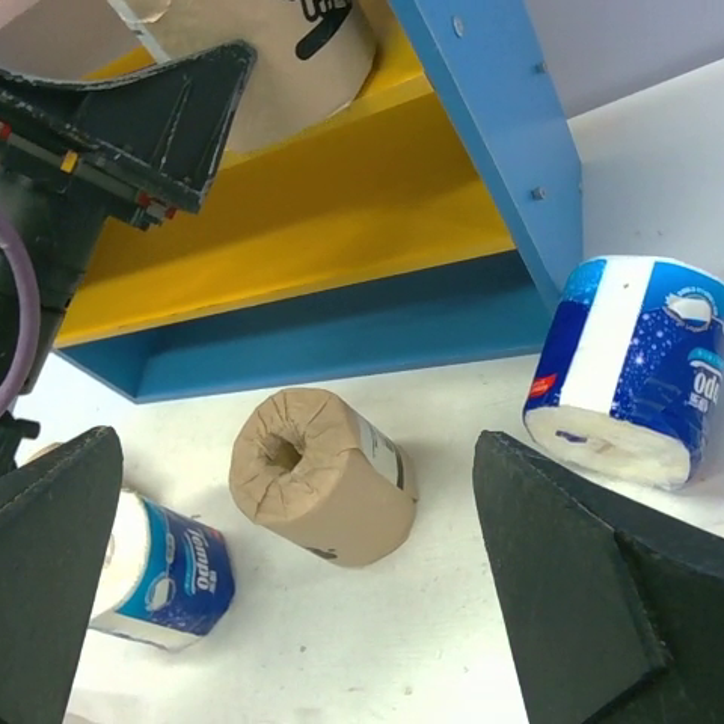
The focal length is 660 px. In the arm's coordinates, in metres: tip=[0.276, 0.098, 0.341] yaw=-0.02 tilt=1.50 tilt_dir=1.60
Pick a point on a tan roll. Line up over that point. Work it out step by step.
Tan roll: pixel (320, 471)
Spot straight below the gripper: (616, 671)
Offset right in the image: about -0.137 m
Offset up in the image: about 0.122 m
Image right, in the arm's axes = (cos(yaw), sin(yaw)) = (cos(-0.02), sin(-0.02)) = (1.000, -0.020)
Image up, in the arm's axes = (-sin(yaw), cos(yaw)) = (0.020, 1.000)
Move = offset right * image right + offset up * image up = -0.137 * (1.000, -0.020) + 0.122 * (0.020, 1.000) = (-0.135, 0.125) m
Target = tip + move = (0.276, 0.098) + (-0.135, 0.125) = (0.141, 0.223) m
Length of the move = sqrt((-0.135)^2 + 0.125^2) = 0.184 m
Lined up before moving (within 0.02 m)? 0.184 >= 0.02, so no
